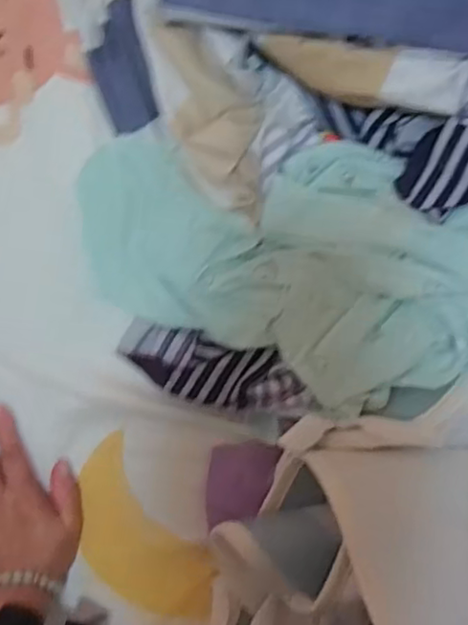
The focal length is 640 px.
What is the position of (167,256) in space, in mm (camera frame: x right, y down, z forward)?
(-52, -44, 498)

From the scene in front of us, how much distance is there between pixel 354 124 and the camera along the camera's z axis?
1.677 feet

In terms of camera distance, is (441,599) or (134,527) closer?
(441,599)

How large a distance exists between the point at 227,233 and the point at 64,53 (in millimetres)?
190

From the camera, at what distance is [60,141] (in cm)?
49.4

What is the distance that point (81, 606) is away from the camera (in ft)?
1.787

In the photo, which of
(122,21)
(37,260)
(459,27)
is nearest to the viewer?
(459,27)

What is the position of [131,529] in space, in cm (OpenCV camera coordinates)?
(-8.4, 17.6, 53.3)

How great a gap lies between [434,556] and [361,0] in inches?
14.71

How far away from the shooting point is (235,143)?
0.481 m

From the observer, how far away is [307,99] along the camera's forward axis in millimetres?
500

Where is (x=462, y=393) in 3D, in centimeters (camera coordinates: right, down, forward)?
(16.3, 5.7, 46.8)

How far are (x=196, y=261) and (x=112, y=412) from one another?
144 millimetres

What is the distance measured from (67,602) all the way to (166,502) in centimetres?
12.1

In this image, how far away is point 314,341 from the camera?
0.480m

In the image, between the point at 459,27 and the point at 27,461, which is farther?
the point at 27,461

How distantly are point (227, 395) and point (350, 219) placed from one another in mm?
165

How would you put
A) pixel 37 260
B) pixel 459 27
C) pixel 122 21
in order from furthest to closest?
pixel 37 260, pixel 122 21, pixel 459 27

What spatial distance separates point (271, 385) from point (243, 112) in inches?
8.25

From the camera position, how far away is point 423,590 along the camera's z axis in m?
0.439

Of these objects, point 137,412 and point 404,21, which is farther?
point 137,412

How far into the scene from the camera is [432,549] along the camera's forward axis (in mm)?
443

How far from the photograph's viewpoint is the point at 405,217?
1.542 feet
